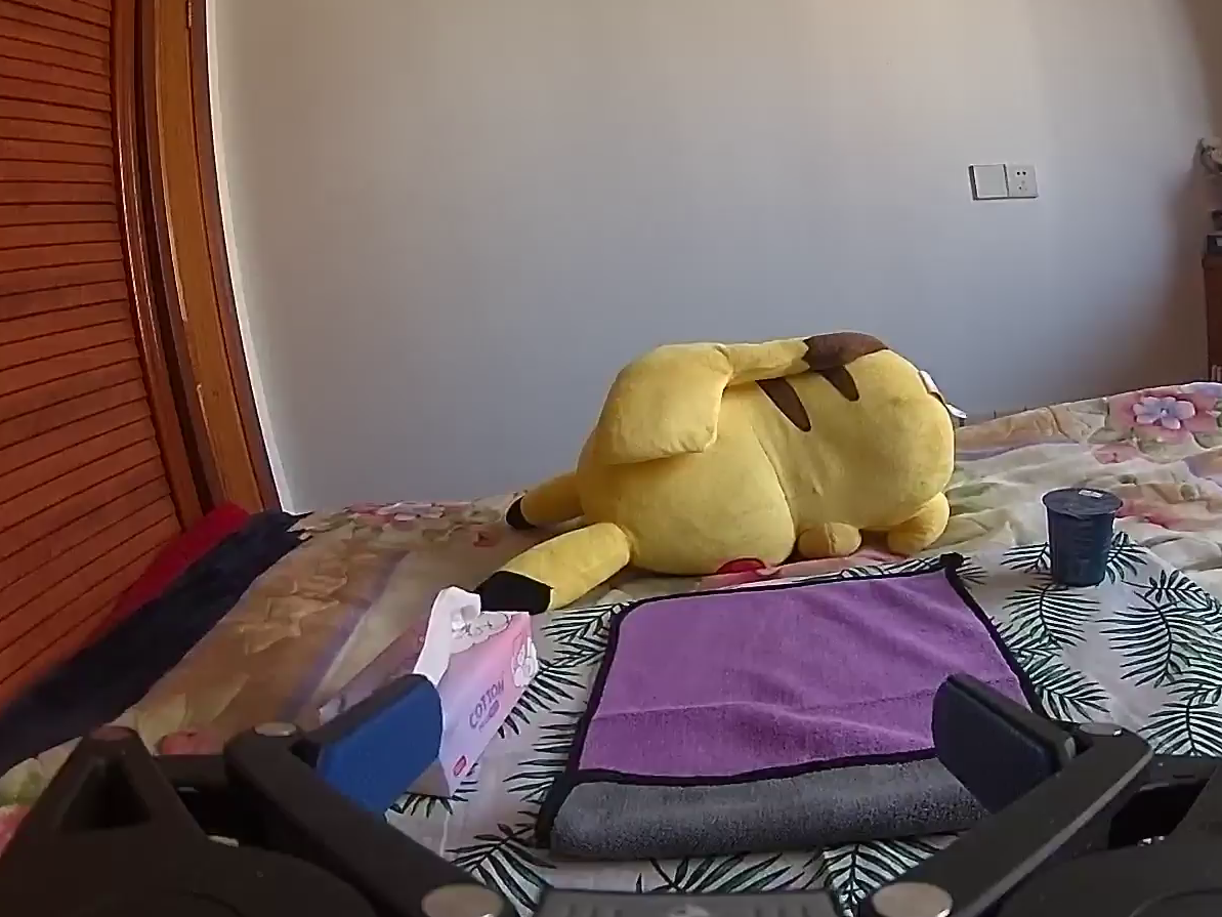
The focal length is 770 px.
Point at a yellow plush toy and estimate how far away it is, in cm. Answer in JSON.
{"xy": [716, 454], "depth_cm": 73.2}
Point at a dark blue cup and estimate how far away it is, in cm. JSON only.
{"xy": [1081, 513], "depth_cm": 55.5}
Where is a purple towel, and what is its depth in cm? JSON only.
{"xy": [739, 713], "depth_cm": 46.8}
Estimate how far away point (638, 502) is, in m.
0.726
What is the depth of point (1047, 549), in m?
0.650
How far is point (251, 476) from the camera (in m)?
1.718
